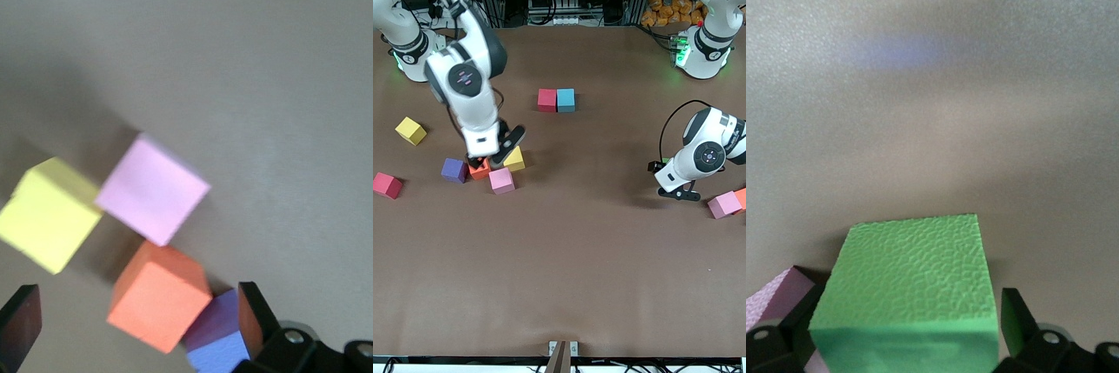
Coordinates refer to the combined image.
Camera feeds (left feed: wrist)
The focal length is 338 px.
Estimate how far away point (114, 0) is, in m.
0.281
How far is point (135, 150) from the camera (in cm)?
24.4
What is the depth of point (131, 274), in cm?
28.8
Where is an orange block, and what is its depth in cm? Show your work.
Location: (160, 295)
Edges: (134, 337), (186, 255)
Size in the image = sqrt((186 - 134)**2 + (337 - 255)**2) = 97 px
Real size ~ 8.0 cm
Depth = focal length * real size / size in the image = 338 * 8.0 / 97 = 27.9 cm
